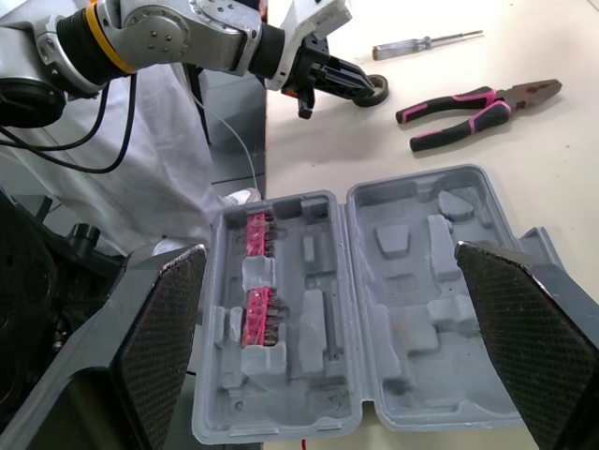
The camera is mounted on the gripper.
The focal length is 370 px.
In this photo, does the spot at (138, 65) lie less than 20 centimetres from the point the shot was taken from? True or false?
False.
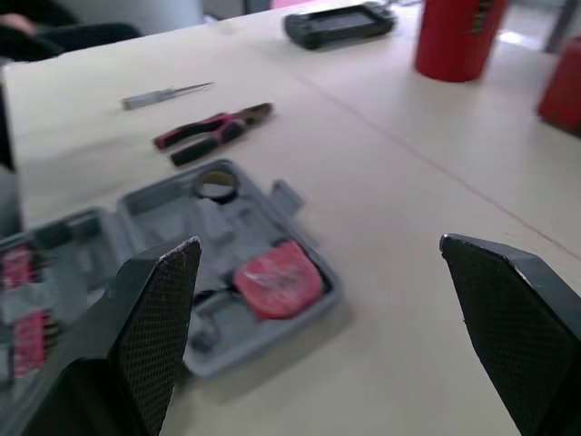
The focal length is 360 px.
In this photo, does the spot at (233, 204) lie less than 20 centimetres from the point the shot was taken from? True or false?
False.
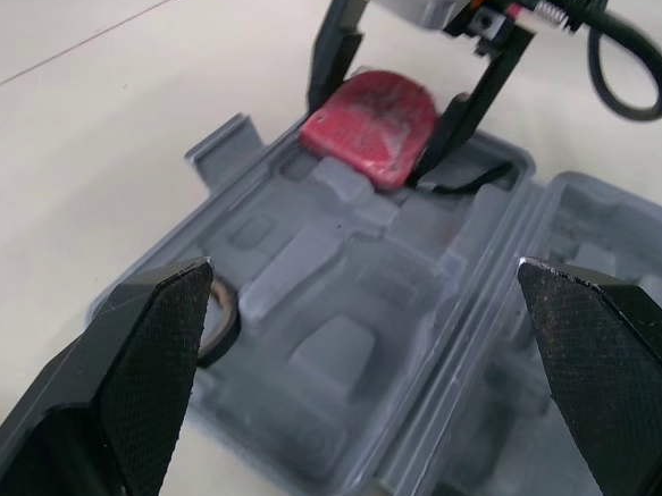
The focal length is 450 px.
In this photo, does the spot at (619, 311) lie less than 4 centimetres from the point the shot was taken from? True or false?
False.
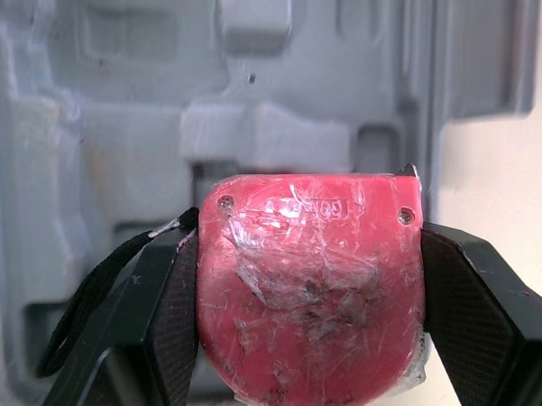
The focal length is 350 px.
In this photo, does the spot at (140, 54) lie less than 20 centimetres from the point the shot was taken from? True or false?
True.
